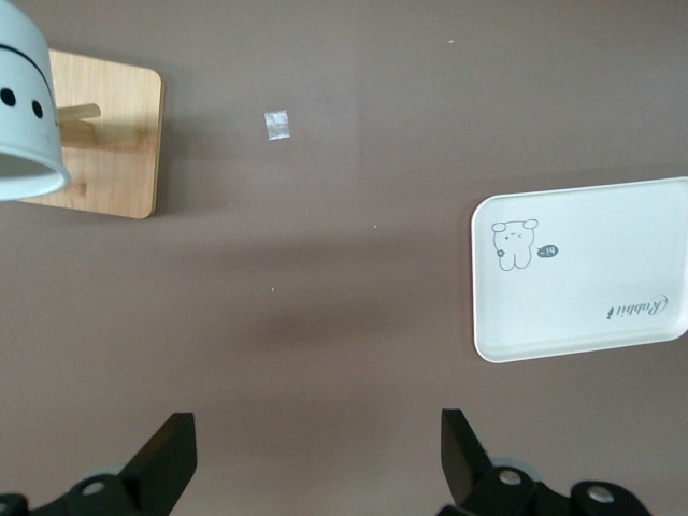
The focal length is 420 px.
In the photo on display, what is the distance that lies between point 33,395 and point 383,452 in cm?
44.8

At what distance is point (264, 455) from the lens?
55.2 cm

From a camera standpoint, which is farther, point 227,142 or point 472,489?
point 227,142

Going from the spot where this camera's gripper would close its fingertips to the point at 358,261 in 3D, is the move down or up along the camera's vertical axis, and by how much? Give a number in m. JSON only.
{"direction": "up", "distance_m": 0.063}

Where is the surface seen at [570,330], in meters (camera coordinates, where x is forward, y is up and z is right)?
(0.551, -0.090, 0.297)

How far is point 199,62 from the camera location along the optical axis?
0.445m

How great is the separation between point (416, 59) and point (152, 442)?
1.511 feet

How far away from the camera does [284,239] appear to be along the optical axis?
0.493 meters

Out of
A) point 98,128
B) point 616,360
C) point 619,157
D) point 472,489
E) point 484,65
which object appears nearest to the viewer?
point 472,489

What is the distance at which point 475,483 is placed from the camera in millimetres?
112

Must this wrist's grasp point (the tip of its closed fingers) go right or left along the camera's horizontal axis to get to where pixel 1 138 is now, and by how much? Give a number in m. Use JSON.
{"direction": "left", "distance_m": 0.150}

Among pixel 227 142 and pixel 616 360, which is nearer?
pixel 227 142

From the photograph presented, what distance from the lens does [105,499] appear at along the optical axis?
9.8 centimetres

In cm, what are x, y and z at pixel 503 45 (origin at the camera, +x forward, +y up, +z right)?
(46.8, 24.6, 17.7)

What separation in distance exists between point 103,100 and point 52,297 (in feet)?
0.770

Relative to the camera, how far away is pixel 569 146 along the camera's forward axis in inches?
19.65

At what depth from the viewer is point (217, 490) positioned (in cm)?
55.7

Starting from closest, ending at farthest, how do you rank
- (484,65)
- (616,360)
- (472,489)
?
1. (472,489)
2. (484,65)
3. (616,360)

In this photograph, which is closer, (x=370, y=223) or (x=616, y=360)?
(x=370, y=223)

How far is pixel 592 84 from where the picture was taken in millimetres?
486

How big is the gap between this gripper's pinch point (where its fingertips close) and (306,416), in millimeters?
408

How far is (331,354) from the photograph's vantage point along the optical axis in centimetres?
53.0

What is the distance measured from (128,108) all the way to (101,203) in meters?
0.108

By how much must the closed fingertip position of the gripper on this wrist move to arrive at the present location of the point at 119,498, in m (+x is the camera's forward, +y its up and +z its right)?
(-0.066, 0.006, -0.044)

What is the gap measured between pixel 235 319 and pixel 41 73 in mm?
336

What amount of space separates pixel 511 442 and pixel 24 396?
636 millimetres

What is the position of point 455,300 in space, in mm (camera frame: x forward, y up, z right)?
(529, -48, 137)
